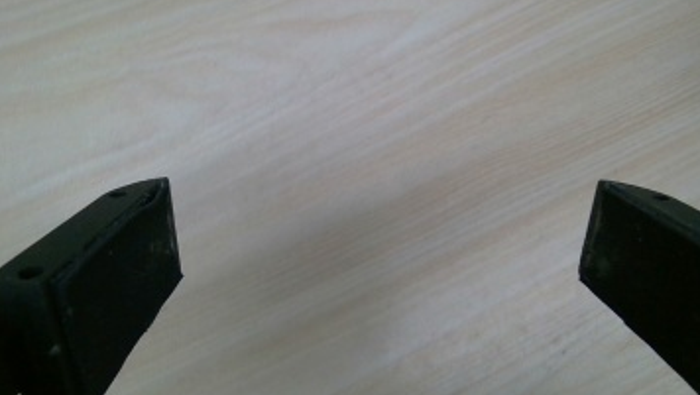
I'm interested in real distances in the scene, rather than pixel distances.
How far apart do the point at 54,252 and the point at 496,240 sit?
0.160 m

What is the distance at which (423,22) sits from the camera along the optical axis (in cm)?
19.8

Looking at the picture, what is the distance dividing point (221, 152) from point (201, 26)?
2.32 inches

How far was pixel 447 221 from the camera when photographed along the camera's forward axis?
181mm

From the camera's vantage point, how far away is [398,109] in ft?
0.618

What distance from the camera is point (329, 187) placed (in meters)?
0.179

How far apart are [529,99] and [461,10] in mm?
53

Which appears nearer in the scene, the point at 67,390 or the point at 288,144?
the point at 67,390

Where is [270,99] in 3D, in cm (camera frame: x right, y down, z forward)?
(-3.4, -4.2, 18.4)

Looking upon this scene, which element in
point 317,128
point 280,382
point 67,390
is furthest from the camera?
point 317,128

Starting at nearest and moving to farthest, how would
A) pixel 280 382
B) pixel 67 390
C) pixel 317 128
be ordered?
pixel 67 390 → pixel 280 382 → pixel 317 128

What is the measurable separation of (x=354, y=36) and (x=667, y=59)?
154 millimetres

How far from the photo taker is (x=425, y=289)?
6.87 inches

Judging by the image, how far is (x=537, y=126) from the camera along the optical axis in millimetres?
193

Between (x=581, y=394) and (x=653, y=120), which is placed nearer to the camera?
(x=581, y=394)

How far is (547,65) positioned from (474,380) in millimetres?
145

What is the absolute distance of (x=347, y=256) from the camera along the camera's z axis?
174mm

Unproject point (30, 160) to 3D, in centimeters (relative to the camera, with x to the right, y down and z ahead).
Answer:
(-12.8, -1.5, 17.0)

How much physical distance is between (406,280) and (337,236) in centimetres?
3.3

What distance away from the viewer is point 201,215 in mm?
172

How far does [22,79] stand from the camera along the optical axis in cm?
17.5

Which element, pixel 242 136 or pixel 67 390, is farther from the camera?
pixel 242 136

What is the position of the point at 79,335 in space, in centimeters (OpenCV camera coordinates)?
(-3.9, 2.0, 6.1)
